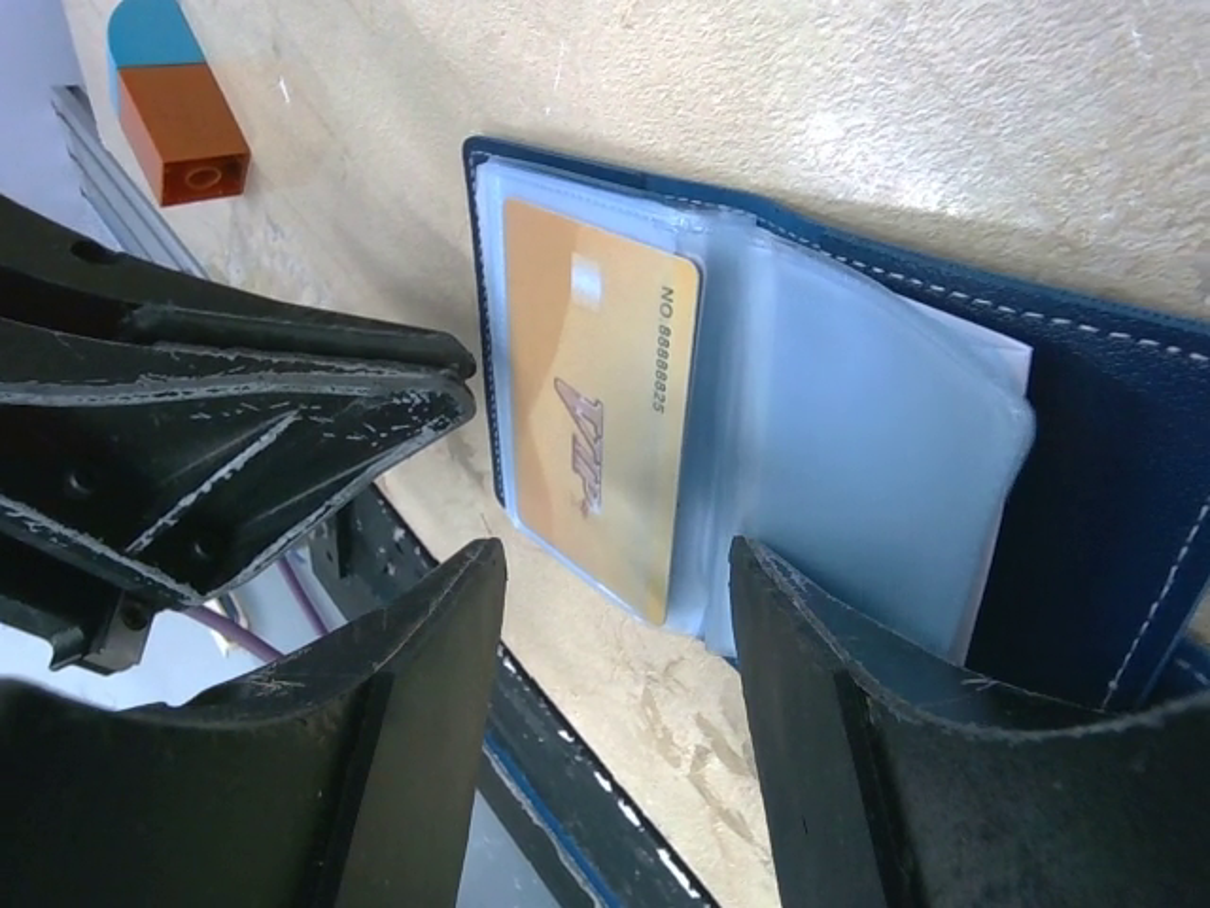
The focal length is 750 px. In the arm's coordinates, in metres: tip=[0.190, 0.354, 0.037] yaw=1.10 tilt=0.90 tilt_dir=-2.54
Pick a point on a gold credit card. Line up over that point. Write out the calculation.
Gold credit card: pixel (602, 303)
Spot straight below the gripper: (652, 534)
Offset right in the image ≈ -0.012 m
Offset up in the image ≈ 0.047 m
Image right, in the arm's axes = (cos(yaw), sin(yaw)) = (cos(1.10), sin(1.10)) = (0.454, 0.891)
Image up, in the arm's axes = (-sin(yaw), cos(yaw)) = (-0.891, 0.454)
Move = offset right × image right + offset up × image up = -0.012 × (0.454, 0.891) + 0.047 × (-0.891, 0.454) = (-0.047, 0.011) m
New position = tip + move = (0.190, 0.354) + (-0.047, 0.011) = (0.143, 0.365) m
Distance to move = √((-0.047)² + 0.011²) = 0.048 m
Lined up already (within 0.02 m)? 0.048 ≥ 0.02, so no
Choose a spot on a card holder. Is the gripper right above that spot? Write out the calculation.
Card holder: pixel (1103, 549)
Spot straight below the gripper: (652, 534)
Offset right in the image ≈ 0.075 m
Offset up in the image ≈ 0.028 m, after correcting for the viewing angle (in raw pixels, the point is below the landing spot)
Image right, in the arm's axes = (cos(yaw), sin(yaw)) = (cos(1.10), sin(1.10)) = (0.454, 0.891)
Image up, in the arm's axes = (-sin(yaw), cos(yaw)) = (-0.891, 0.454)
Move = offset right × image right + offset up × image up = 0.075 × (0.454, 0.891) + 0.028 × (-0.891, 0.454) = (0.009, 0.080) m
New position = tip + move = (0.190, 0.354) + (0.009, 0.080) = (0.199, 0.434) m
Distance to move = √(0.009² + 0.080²) = 0.081 m
Lined up (within 0.02 m)? 0.081 ≥ 0.02, so no
